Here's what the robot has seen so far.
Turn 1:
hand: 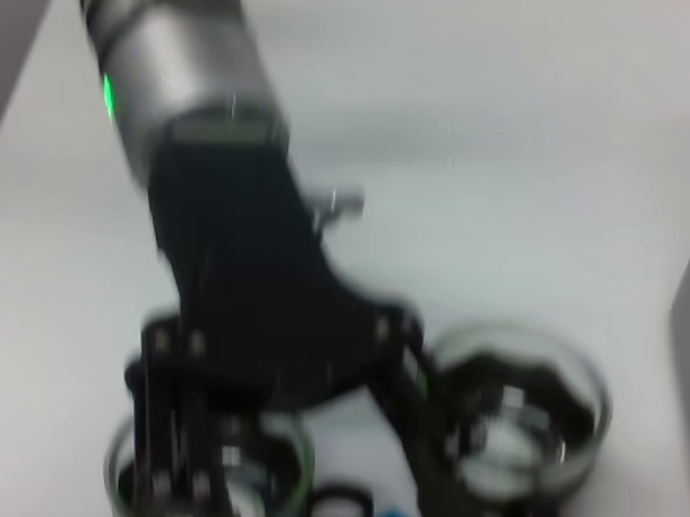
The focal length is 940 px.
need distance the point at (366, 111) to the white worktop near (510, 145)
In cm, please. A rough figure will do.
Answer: 9 centimeters
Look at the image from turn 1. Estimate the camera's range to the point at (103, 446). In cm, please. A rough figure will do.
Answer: 39 centimeters
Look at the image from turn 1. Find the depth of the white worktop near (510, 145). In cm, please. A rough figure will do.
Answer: 56 centimeters
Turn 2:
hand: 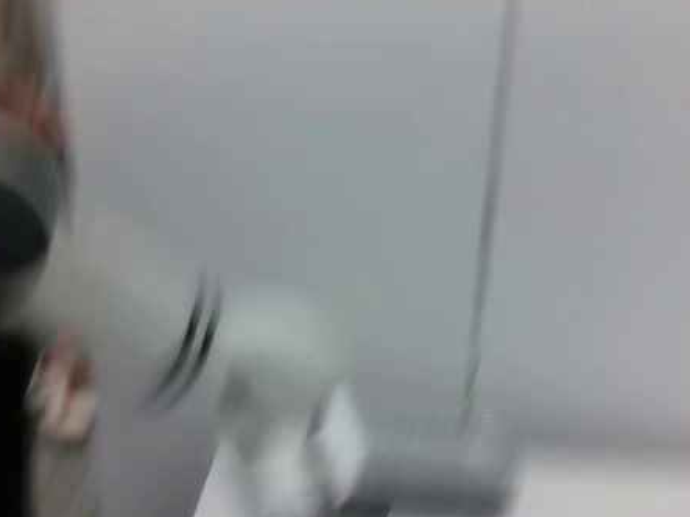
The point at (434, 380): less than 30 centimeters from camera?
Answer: no
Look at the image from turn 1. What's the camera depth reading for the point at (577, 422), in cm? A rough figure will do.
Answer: 38 centimeters
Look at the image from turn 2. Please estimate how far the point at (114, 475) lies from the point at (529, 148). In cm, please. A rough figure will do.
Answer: 50 centimeters
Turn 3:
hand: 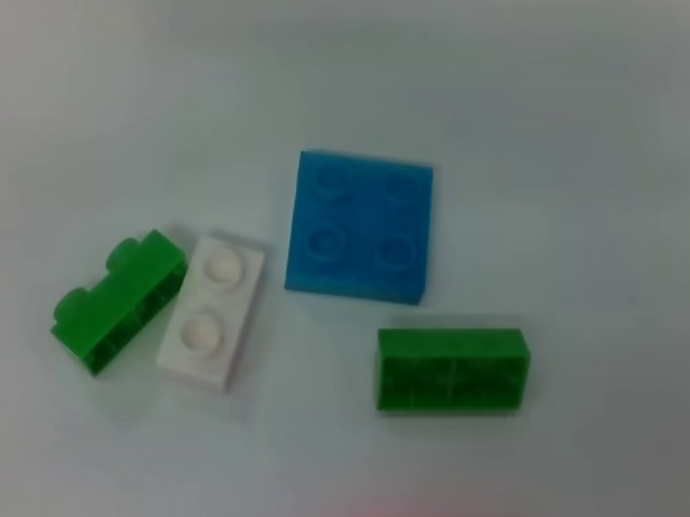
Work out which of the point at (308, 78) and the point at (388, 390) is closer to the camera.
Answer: the point at (388, 390)
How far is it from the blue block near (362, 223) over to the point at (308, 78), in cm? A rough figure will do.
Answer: 5 centimeters
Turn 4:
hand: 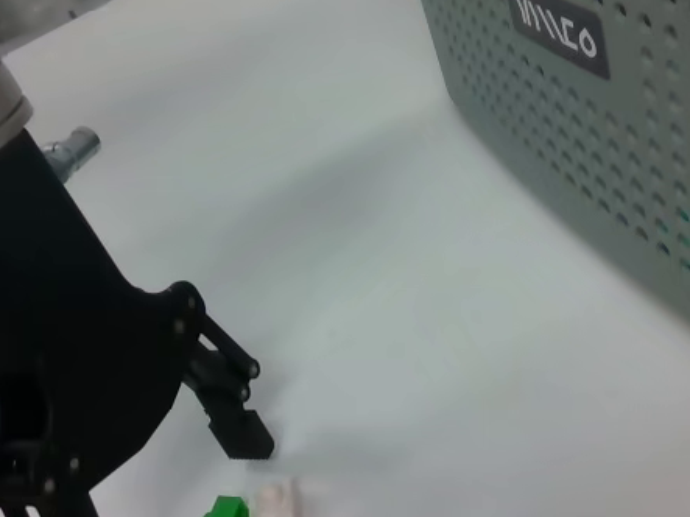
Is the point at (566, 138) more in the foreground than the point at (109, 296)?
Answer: no
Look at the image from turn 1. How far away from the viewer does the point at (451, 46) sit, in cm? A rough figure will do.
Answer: 64 centimeters
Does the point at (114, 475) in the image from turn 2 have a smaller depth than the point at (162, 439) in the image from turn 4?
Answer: no
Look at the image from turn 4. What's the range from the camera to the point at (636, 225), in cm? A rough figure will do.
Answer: 32 centimeters
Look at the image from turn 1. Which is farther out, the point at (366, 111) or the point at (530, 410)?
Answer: the point at (366, 111)
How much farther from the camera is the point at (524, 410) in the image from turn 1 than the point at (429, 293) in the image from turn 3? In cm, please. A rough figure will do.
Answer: 17 centimeters
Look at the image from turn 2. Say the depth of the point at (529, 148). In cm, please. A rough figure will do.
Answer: 76 centimeters
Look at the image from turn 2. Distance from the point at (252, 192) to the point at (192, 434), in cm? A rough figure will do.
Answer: 25 centimeters
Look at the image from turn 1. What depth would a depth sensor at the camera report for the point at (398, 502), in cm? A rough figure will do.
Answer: 38 centimeters
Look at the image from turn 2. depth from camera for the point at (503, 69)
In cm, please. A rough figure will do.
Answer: 74 centimeters
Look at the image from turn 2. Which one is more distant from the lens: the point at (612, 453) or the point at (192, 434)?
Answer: the point at (192, 434)
